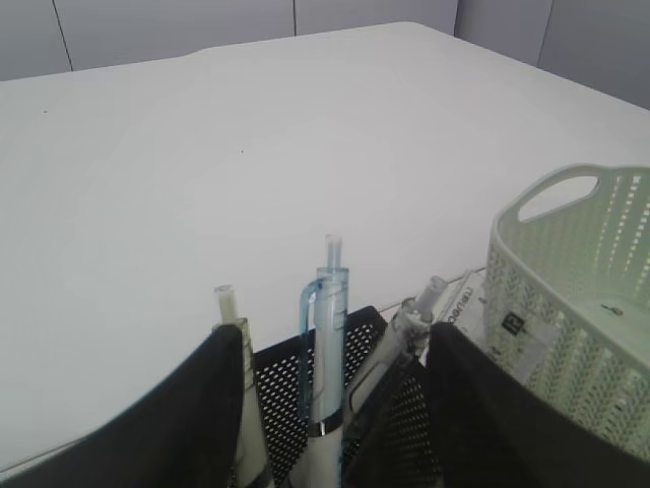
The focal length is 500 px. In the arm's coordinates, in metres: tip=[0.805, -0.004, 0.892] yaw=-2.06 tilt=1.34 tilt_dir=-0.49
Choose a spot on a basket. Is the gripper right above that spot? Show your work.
Basket: pixel (567, 282)
Going straight down, the gripper lands at: (326, 482)
Offset right in the picture ≈ 0.156 m
Offset up in the picture ≈ 0.167 m
Picture right, in the arm's axes = (cos(yaw), sin(yaw)) = (cos(-2.06), sin(-2.06)) = (-0.470, -0.883)
Picture up, in the arm's axes = (-sin(yaw), cos(yaw)) = (0.883, -0.470)
Move = offset right * picture right + offset up * picture up = 0.156 * (-0.470, -0.883) + 0.167 * (0.883, -0.470) = (0.074, -0.216) m
Target = tip + move = (0.805, -0.004) + (0.074, -0.216) = (0.879, -0.220) m
Distance to move = sqrt(0.074^2 + (-0.216)^2) = 0.228 m
Lined up (within 0.02 m)? 0.228 >= 0.02, so no
